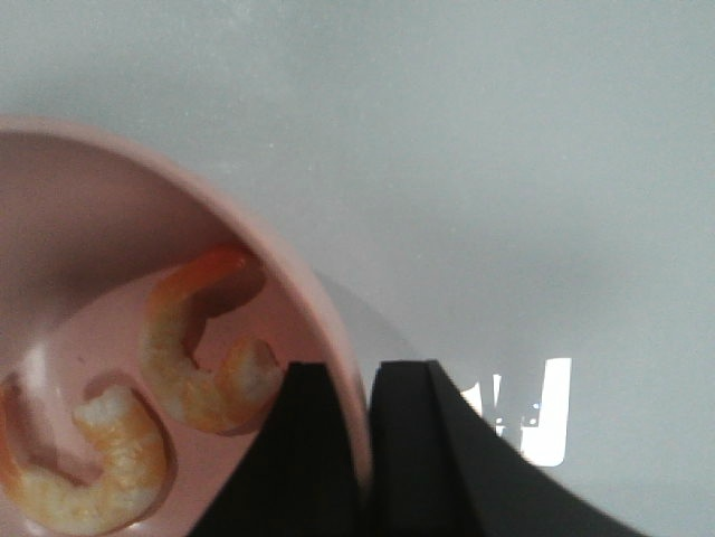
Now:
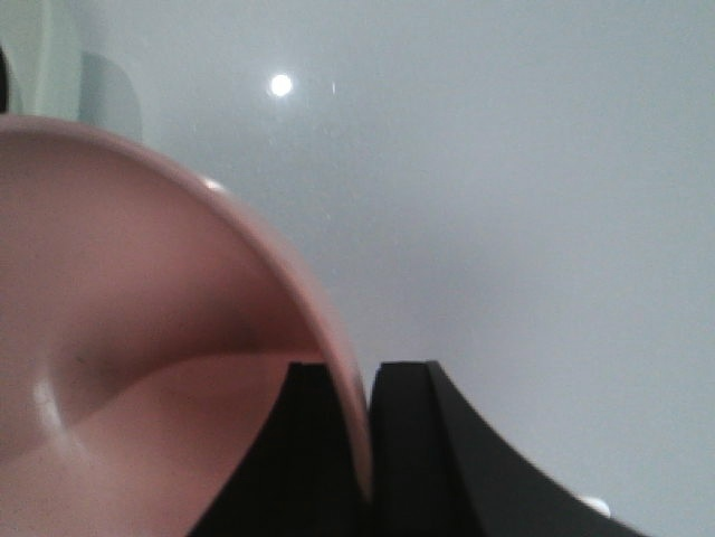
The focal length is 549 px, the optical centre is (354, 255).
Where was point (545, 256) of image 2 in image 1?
[566, 31]
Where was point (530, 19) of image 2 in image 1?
out of view
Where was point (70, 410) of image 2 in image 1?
out of view
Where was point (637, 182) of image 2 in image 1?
out of view
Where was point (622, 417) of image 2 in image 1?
[679, 293]
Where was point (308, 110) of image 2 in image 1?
out of view
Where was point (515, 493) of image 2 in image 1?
on the gripper
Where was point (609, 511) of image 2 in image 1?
[649, 433]
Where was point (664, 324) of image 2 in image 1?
out of view
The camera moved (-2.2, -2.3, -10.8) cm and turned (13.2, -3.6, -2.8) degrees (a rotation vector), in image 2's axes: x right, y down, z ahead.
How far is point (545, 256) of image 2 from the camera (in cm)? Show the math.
In image 1: (566, 31)
Lens distortion: small
Corrected for the turn = (566, 31) rotated by (-13.2, 3.6, 2.8) degrees = (600, 175)
Shift in y = 175 - 256 = -81 px
Pixels from centre = 175 - 255 = -80 px
Depth = (focal length · move down - pixels from centre · move ahead) / shift = (549 · (-2.3) - (-80) · (-10.8)) / (-81) = (-1262.7 - 864) / (-81) = -2126.7 / (-81) = 26.3 cm
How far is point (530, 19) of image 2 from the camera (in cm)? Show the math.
In image 1: out of view, so can't triangulate
Depth by eye ≈ 28.8 cm
